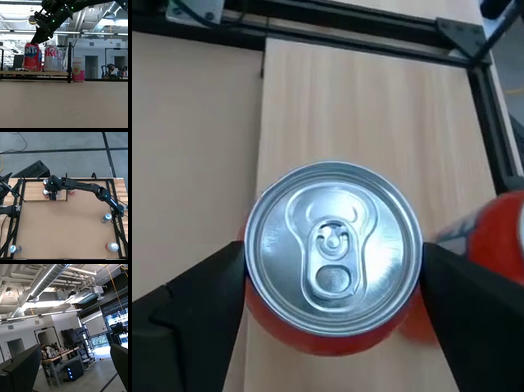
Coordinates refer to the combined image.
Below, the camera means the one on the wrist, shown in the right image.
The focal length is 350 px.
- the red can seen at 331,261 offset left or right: 2 mm to the left.
